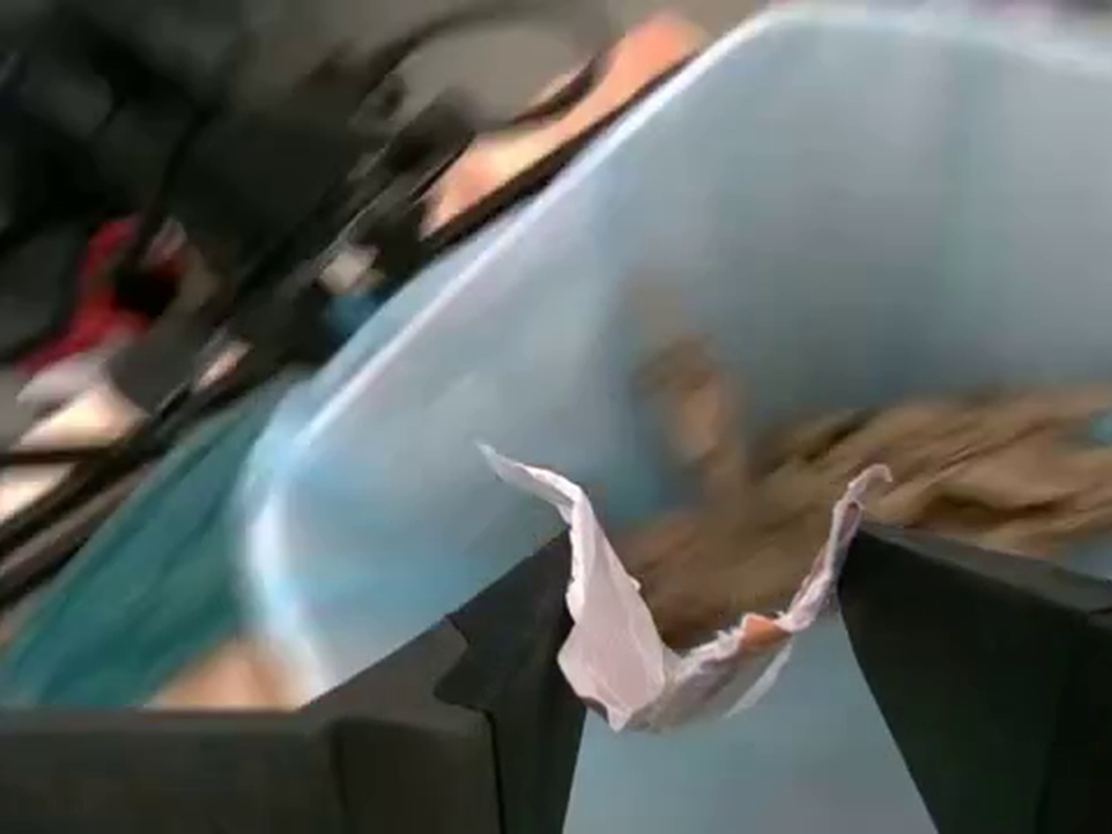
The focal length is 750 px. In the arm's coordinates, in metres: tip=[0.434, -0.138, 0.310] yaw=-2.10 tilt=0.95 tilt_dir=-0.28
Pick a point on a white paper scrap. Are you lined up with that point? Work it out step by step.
White paper scrap: pixel (610, 624)
Going straight down, the gripper lands at: (874, 785)
Gap right in the picture ≈ -0.010 m
Gap up in the picture ≈ -0.015 m (as if seen from straight overhead; perspective puts the point's pixel above the landing spot)
Picture right, in the arm's axes = (cos(yaw), sin(yaw)) = (cos(-2.10), sin(-2.10)) = (-0.505, -0.863)
Picture up, in the arm's axes = (-sin(yaw), cos(yaw)) = (0.863, -0.505)
Move = gap right × picture right + gap up × picture up = -0.010 × (-0.505, -0.863) + (-0.015) × (0.863, -0.505) = (-0.008, 0.016) m
New position = tip + move = (0.434, -0.138) + (-0.008, 0.016) = (0.426, -0.122) m
Length of the move = √((-0.008)² + 0.016²) = 0.018 m
Lined up (within 0.02 m)? 0.018 < 0.02, so yes
